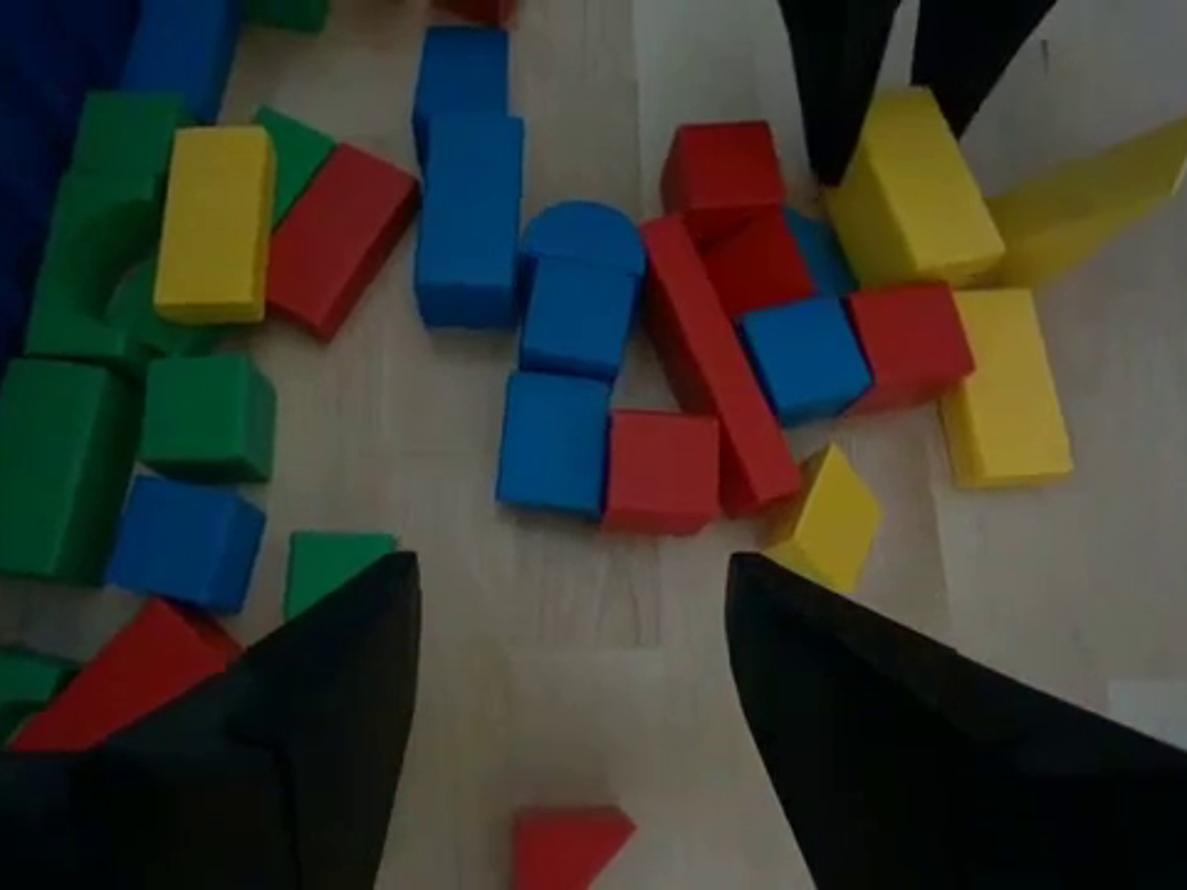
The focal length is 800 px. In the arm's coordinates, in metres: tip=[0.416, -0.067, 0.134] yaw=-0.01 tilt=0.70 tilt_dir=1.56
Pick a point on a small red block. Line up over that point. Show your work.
Small red block: at (570, 846)
Going straight down, the gripper lands at: (542, 674)
Gap right in the picture ≈ 0.004 m
Gap up in the picture ≈ -0.043 m
Picture right, in the arm's axes = (cos(yaw), sin(yaw)) = (cos(-0.01), sin(-0.01)) = (1.000, -0.010)
Picture up, in the arm's axes = (-sin(yaw), cos(yaw)) = (0.010, 1.000)
Move = gap right × picture right + gap up × picture up = 0.004 × (1.000, -0.010) + (-0.043) × (0.010, 1.000) = (0.004, -0.043) m
New position = tip + move = (0.416, -0.067) + (0.004, -0.043) = (0.420, -0.110) m
Distance to move = √(0.004² + (-0.043)²) = 0.043 m
Lined up before moving (within 0.02 m)? 0.043 ≥ 0.02, so no
